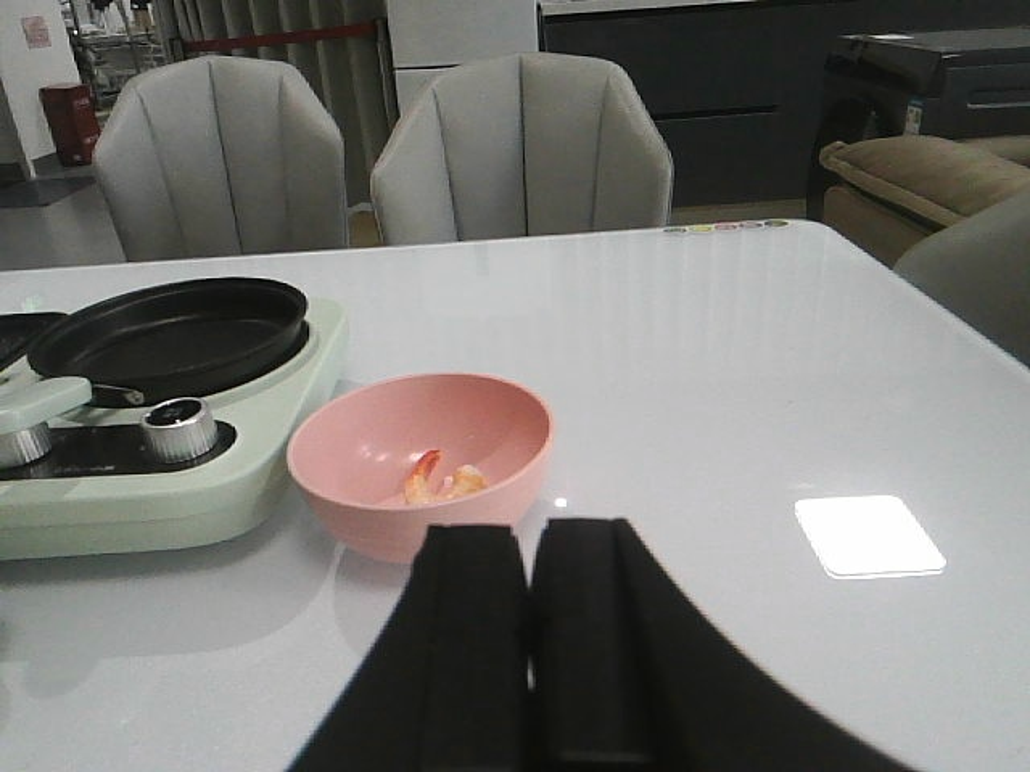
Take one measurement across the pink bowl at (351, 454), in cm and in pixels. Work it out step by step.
Actual size ≈ 12.6 cm
Opposite edges: (310, 502), (550, 414)
Size in pixels = √((550 - 310)² + (502 - 414)²) = 256 px
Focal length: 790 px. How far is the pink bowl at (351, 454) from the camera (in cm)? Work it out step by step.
Distance = focal length × actual size / size in pixels = 790 × 12.6 / 256 = 38.9 cm
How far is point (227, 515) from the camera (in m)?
0.38
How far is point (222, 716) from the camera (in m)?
0.32
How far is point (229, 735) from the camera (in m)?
0.31
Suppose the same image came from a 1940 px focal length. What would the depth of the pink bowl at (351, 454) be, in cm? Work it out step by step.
Distance = focal length × actual size / size in pixels = 1940 × 12.6 / 256 = 95.5 cm
